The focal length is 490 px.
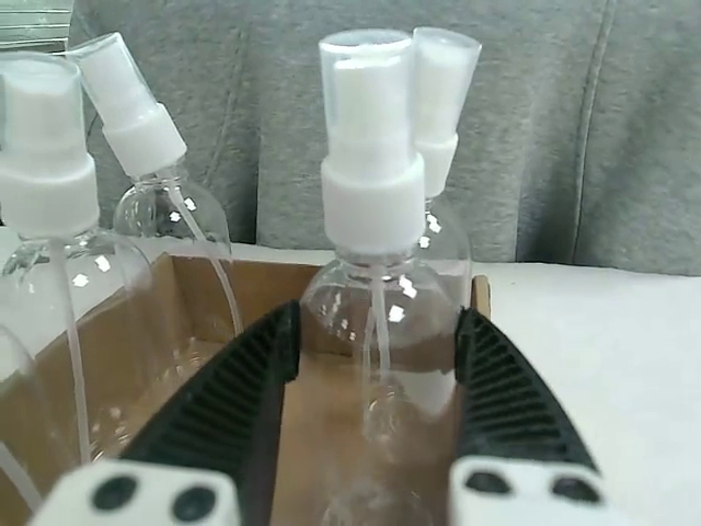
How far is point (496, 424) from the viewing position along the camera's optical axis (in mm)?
91

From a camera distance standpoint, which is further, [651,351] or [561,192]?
[561,192]

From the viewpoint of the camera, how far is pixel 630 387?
9.15 inches

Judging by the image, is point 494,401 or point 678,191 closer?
point 494,401

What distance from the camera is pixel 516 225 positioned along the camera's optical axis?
318 millimetres

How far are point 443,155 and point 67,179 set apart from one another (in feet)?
0.317

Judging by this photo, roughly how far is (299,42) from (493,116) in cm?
12.1

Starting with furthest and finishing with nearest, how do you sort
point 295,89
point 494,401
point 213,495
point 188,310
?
point 295,89
point 188,310
point 494,401
point 213,495

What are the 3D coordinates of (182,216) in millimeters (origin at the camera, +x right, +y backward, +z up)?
(-65, -180, 17)

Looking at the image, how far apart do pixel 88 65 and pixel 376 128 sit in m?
0.099

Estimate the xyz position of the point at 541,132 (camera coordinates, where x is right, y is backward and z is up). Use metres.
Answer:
(0.109, -0.299, 0.079)

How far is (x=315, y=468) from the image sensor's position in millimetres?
191

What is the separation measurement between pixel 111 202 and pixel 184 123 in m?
0.103

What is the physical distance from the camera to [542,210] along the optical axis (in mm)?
329

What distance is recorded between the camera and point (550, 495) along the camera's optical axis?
73 mm

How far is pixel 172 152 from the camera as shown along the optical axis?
0.556 feet

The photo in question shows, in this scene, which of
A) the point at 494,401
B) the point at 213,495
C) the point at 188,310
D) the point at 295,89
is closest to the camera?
the point at 213,495

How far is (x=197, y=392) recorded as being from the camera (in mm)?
100

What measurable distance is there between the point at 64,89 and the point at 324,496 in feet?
0.501

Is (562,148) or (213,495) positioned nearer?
(213,495)

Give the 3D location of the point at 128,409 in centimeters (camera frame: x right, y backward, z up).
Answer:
(-9.6, -20.5, -6.0)

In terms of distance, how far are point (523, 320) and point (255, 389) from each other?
0.210m

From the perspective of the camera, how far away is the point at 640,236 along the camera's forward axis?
30.2cm
